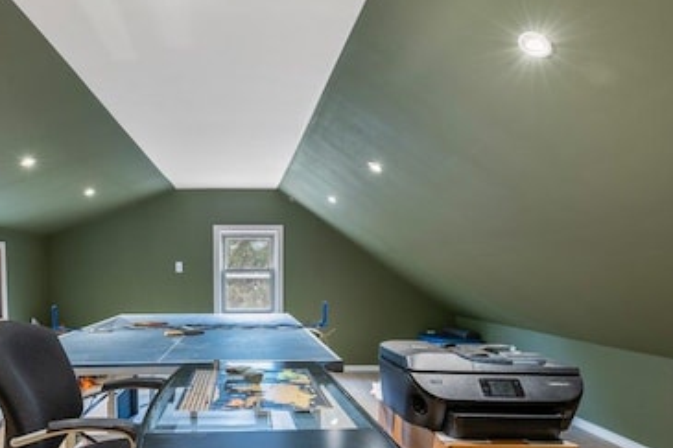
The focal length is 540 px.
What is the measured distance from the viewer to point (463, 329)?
6346mm

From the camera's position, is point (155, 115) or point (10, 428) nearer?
point (10, 428)

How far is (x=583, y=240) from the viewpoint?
108 inches

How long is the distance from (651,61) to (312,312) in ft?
17.0

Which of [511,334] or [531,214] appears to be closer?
[531,214]

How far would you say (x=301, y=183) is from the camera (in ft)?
17.7

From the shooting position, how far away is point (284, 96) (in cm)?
314

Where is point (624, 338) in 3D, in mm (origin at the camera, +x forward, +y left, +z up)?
(3644, -1707, -708)

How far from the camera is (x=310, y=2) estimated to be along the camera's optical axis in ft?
6.82

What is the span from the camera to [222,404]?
148 centimetres

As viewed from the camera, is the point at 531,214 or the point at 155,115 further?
the point at 155,115

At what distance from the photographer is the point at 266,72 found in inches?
109

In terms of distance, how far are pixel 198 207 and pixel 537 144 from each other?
4.75 metres

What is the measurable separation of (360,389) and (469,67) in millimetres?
3915

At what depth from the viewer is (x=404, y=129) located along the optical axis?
9.32ft

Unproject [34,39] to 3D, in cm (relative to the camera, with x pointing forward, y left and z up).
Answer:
(212, 127, 78)

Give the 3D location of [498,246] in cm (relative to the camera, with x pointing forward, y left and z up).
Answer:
(347, -94, -14)

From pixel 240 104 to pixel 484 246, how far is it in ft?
5.79

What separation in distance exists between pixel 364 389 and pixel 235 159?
255cm

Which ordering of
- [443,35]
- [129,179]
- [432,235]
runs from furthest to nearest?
[129,179]
[432,235]
[443,35]

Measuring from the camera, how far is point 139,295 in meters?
6.10

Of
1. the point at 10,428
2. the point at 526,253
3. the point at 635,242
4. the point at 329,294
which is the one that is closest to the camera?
the point at 10,428

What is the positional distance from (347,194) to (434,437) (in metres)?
3.19
